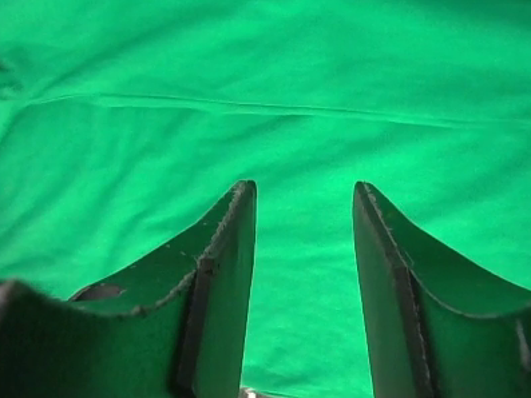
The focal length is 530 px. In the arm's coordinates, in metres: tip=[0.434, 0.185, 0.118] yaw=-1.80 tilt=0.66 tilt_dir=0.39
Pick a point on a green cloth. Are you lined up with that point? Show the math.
Green cloth: at (474, 20)
Going straight down, the gripper lands at: (398, 98)
Error right in the picture ≈ 0.029 m
Error up in the picture ≈ 0.037 m
Picture right, in the arm's axes = (cos(yaw), sin(yaw)) = (cos(-1.80), sin(-1.80)) = (-0.227, -0.974)
Picture up, in the arm's axes = (-sin(yaw), cos(yaw)) = (0.974, -0.227)
Move = error right · picture right + error up · picture up = 0.029 · (-0.227, -0.974) + 0.037 · (0.974, -0.227) = (0.029, -0.037) m
New position = tip + move = (0.434, 0.185) + (0.029, -0.037) = (0.463, 0.148) m
Length of the move = √(0.029² + (-0.037)²) = 0.047 m
Lined up (within 0.02 m)? 0.047 ≥ 0.02, so no
